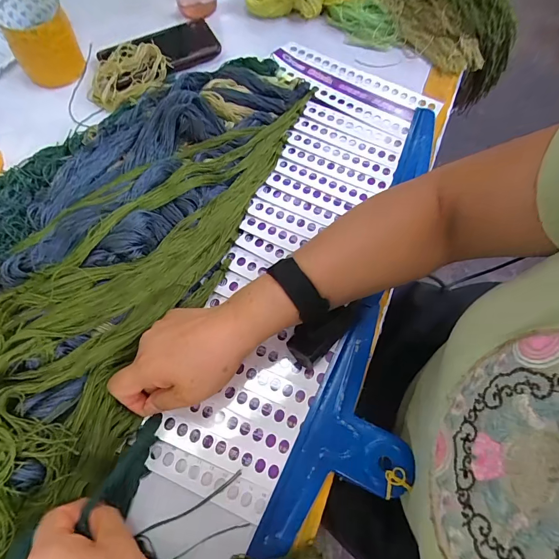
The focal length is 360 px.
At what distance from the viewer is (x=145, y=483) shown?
31.8 cm

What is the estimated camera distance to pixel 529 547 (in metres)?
0.174

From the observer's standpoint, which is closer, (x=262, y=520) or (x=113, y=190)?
(x=262, y=520)

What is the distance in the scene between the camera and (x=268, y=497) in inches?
12.68

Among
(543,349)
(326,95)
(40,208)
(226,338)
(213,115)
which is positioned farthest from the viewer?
(326,95)

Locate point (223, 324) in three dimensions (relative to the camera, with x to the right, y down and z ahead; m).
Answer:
(-0.048, 0.038, 0.299)

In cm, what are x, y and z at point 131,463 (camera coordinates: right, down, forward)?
(-13.5, 16.6, 31.2)

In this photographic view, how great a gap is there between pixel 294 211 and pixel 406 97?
248 mm

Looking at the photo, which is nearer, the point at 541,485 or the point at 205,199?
the point at 541,485

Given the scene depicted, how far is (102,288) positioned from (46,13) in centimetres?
43.8

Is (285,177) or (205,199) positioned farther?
(285,177)

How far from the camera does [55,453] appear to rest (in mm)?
279

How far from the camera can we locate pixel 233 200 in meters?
0.421

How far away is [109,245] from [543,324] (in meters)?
0.343

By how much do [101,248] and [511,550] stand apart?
0.367 m

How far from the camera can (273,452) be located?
33.7 centimetres

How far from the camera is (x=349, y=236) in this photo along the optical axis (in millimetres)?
320

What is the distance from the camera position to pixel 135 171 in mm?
393

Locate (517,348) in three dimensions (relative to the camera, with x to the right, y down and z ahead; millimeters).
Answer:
(138, 41, 221)

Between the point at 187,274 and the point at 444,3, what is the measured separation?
53.5 cm

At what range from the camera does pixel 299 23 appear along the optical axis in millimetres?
597

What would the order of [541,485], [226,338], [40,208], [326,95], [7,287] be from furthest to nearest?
1. [326,95]
2. [40,208]
3. [7,287]
4. [226,338]
5. [541,485]

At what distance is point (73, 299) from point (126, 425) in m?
0.124
